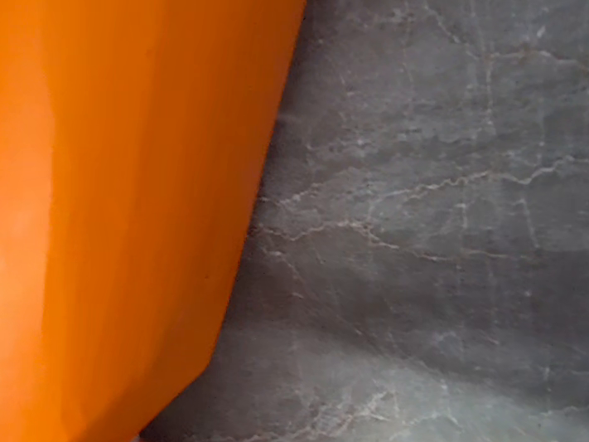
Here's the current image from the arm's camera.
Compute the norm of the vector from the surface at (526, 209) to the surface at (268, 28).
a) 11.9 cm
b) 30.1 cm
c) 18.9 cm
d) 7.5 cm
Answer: d
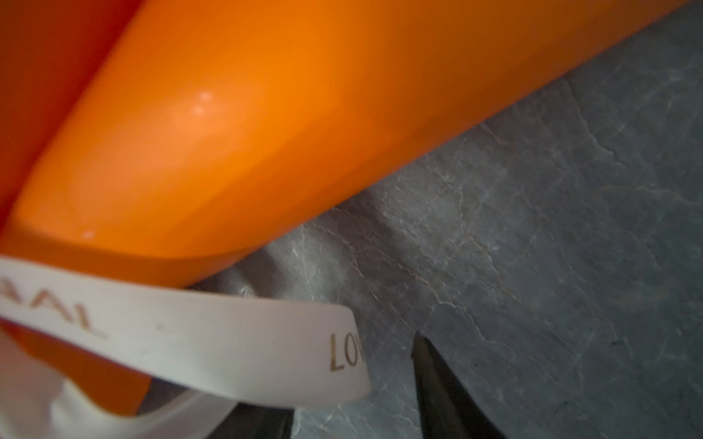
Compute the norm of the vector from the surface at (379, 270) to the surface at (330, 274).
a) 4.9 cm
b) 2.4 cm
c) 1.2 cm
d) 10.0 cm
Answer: b
